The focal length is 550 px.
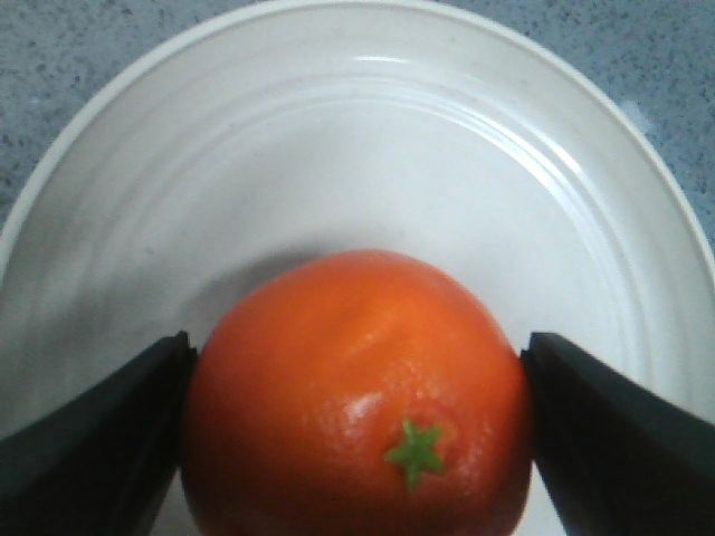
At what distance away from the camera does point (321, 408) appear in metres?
0.084

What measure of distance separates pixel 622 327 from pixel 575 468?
0.331ft

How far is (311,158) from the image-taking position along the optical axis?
165 millimetres

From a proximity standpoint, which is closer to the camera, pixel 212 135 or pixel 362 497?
pixel 362 497

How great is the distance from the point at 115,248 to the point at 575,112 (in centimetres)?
14.0

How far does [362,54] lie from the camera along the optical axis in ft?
0.527

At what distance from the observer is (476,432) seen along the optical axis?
0.088 metres

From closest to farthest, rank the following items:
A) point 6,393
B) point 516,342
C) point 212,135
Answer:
point 6,393 → point 212,135 → point 516,342

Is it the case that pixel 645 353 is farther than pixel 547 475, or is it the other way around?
pixel 645 353

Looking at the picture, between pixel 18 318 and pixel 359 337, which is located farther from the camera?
pixel 18 318

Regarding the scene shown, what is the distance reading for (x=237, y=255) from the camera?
0.153 meters

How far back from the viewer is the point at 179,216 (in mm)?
150

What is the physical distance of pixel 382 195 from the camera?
0.170 m

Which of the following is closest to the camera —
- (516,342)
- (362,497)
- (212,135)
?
(362,497)

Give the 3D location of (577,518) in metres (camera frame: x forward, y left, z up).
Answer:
(0.091, -0.036, -0.045)

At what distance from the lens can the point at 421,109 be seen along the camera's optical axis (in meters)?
0.174

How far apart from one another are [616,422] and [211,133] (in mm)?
119

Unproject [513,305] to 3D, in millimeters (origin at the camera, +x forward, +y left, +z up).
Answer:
(174, -49, -20)

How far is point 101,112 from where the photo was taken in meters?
0.125

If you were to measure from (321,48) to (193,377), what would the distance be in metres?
0.098

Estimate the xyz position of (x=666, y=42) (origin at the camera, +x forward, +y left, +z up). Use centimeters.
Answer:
(22.2, -12.4, 8.1)

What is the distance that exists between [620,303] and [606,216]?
2.9cm

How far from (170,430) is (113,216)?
0.061m
